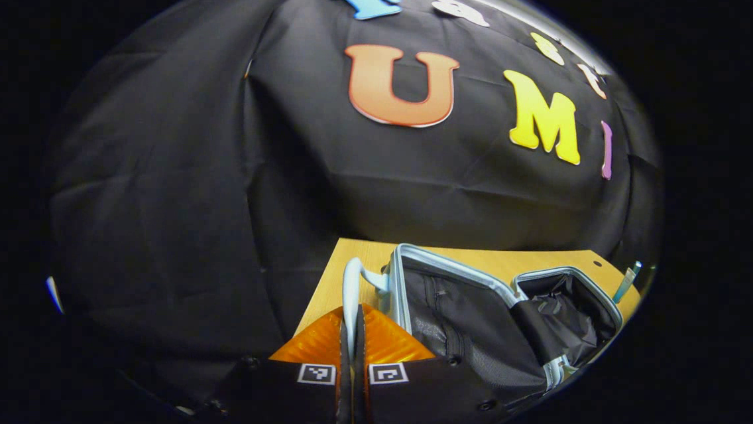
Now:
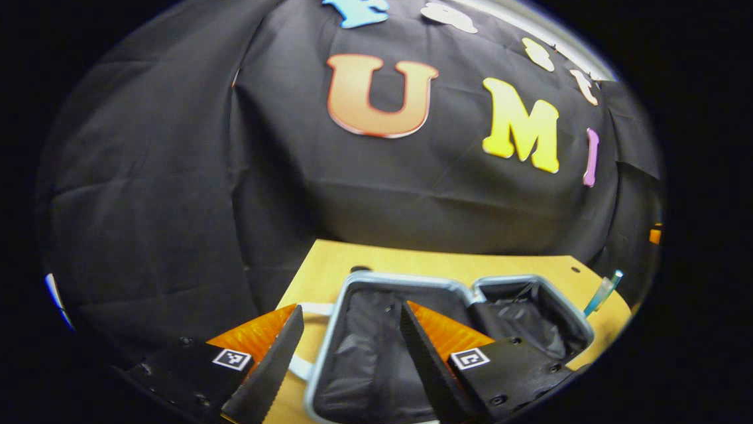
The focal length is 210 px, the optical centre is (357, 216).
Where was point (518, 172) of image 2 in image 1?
[544, 163]
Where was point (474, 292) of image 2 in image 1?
[516, 290]
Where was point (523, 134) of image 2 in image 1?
[546, 125]
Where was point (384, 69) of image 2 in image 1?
[404, 59]
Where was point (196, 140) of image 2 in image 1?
[207, 132]
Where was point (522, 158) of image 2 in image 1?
[547, 150]
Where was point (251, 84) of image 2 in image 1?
[265, 74]
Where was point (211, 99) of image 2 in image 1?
[222, 90]
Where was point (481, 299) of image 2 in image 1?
[523, 297]
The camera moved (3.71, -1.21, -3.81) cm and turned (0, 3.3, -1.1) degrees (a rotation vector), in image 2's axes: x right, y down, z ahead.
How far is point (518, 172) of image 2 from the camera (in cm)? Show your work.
Same point in image 1: (544, 163)
Lens distortion: too large to triangulate
Depth by eye ≈ 48.6 cm
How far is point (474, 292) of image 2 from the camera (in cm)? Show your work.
Same point in image 1: (516, 290)
Lens distortion: too large to triangulate
Depth by eye ≈ 29.3 cm
